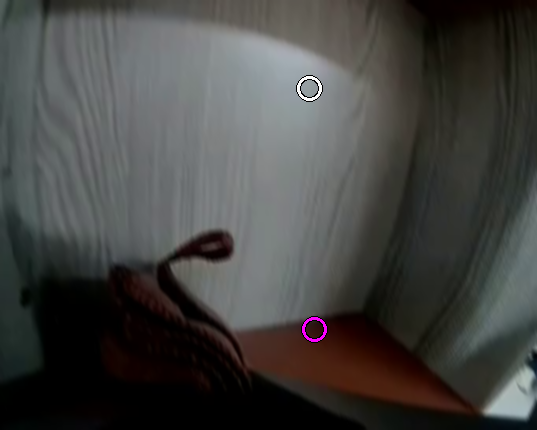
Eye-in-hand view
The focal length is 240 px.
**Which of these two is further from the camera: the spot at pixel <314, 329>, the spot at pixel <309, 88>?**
The spot at pixel <314, 329>

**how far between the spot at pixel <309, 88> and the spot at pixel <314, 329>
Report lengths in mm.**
170 mm

